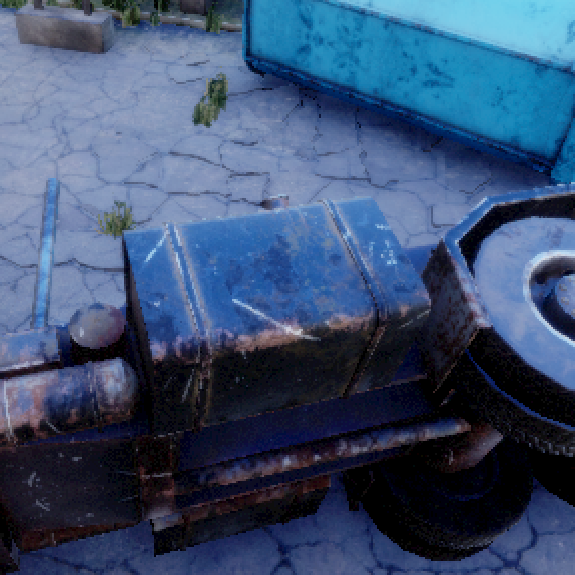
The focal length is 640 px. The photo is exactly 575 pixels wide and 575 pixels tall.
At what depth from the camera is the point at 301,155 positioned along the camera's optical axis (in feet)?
32.0

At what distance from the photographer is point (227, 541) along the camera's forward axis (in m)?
5.25

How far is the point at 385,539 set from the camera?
17.9 feet

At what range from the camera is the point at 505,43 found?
8293 millimetres

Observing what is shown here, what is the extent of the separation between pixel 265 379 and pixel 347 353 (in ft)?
1.43

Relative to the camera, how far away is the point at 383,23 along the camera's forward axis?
902cm

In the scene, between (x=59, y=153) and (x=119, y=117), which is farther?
(x=119, y=117)

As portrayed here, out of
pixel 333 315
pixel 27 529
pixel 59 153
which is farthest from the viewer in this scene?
pixel 59 153

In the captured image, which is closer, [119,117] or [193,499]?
[193,499]

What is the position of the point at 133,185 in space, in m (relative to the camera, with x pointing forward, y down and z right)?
(8.78, -1.45, -2.20)

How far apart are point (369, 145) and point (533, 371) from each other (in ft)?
23.6

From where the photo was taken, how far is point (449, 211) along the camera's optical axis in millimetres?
8958

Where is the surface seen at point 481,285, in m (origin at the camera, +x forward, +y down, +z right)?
(3.63, -0.02, 1.04)

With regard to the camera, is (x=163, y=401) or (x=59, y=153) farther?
(x=59, y=153)

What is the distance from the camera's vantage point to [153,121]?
33.1ft

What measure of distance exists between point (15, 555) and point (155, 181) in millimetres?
5431

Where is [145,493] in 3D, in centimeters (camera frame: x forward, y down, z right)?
(372, 120, -85)

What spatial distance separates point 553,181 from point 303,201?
337 cm

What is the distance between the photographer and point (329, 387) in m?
3.57

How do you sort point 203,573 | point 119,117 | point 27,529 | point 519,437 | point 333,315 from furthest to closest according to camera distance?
point 119,117 → point 203,573 → point 27,529 → point 519,437 → point 333,315

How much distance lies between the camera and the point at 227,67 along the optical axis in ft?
39.0

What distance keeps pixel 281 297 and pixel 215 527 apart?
270cm

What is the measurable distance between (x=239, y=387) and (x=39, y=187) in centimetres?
649
